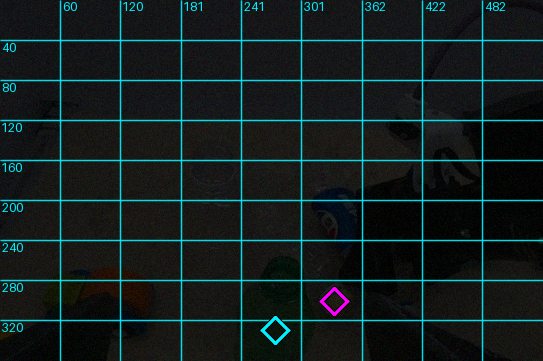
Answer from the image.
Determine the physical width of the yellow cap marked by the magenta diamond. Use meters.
0.032
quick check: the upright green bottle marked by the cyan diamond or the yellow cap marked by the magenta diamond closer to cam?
upright green bottle
